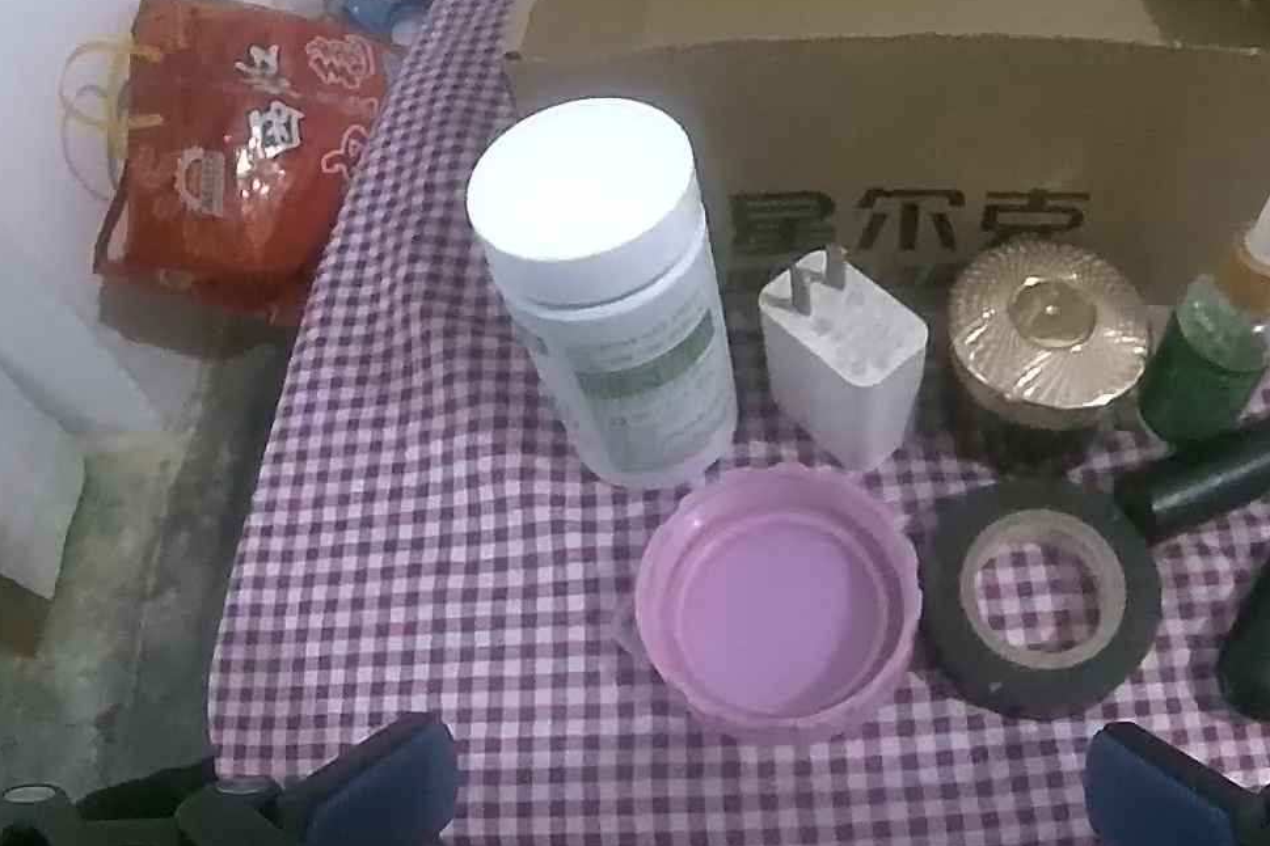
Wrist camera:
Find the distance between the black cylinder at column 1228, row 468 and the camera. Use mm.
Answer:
approx. 251 mm
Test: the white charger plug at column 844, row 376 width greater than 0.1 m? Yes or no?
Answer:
no
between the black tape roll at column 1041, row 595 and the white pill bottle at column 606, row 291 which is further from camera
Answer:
the black tape roll
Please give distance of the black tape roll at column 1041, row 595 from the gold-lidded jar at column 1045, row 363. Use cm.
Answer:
approx. 6 cm
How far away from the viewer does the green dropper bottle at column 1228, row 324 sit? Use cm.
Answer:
approx. 23 cm
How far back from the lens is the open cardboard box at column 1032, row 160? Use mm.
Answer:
approx. 242 mm
